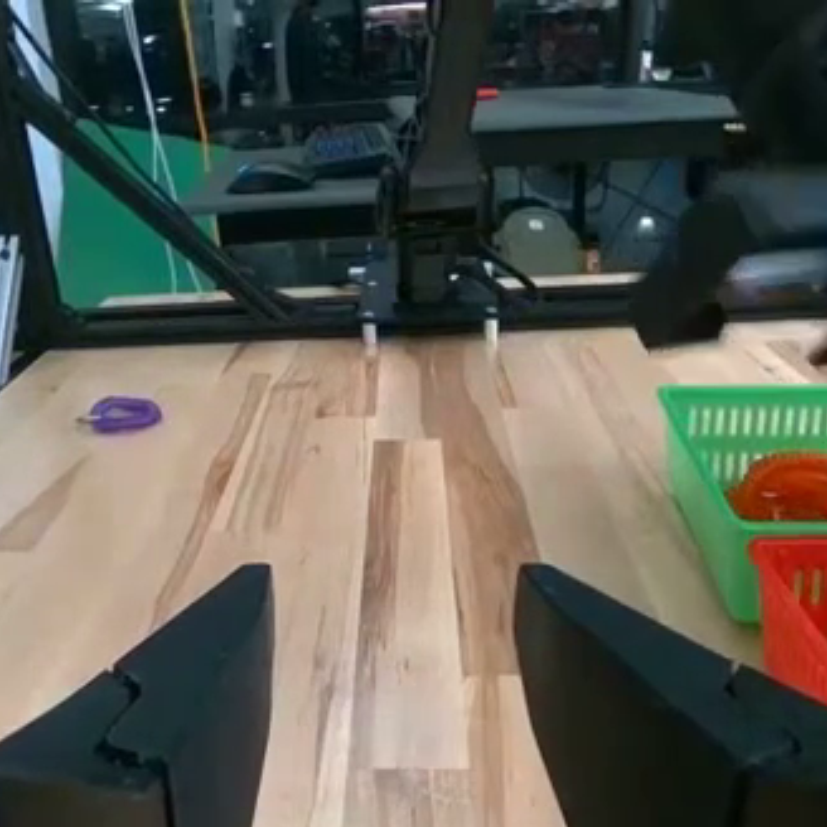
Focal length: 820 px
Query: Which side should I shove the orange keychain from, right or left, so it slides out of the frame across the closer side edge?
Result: Left.
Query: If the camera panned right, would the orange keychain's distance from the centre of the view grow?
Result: No.
